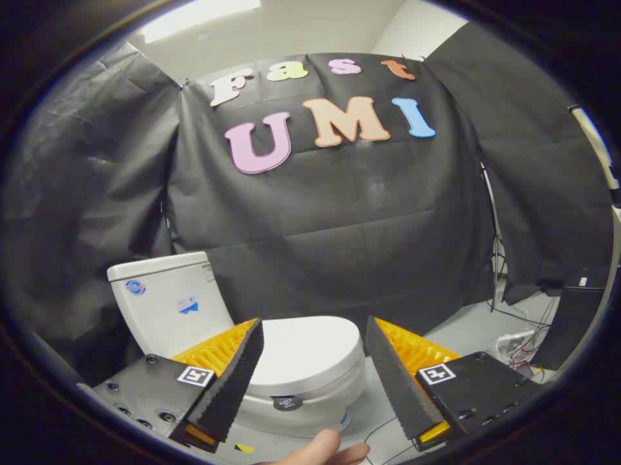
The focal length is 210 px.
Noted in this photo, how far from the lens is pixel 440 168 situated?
2.516 ft

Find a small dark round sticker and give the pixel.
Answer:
(287, 403)

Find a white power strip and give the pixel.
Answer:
(515, 345)

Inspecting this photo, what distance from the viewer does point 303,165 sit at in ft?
2.70

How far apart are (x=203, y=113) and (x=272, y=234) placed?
2.883ft

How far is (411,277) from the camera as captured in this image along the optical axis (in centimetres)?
78.1

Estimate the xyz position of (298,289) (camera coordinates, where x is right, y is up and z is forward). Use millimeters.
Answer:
(-49, -260, 823)

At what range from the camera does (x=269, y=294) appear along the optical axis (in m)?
0.83

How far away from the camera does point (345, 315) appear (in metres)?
0.80

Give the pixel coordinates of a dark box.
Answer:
[573,316]

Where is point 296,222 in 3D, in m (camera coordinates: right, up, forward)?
(-0.054, 0.045, 0.821)

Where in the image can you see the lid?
[305, 352]

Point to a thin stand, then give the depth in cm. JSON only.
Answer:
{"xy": [495, 258], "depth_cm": 80.8}

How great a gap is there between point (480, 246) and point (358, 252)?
25.55 inches

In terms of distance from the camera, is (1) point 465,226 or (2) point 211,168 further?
(2) point 211,168

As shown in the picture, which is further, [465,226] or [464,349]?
[465,226]

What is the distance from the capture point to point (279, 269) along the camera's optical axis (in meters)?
0.83

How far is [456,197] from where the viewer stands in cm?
76.7

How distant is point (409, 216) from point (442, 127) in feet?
1.87

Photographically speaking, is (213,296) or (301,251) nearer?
(213,296)

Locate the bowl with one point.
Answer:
[314, 403]

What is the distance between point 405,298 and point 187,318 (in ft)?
2.66

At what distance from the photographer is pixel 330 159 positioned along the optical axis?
81.1cm
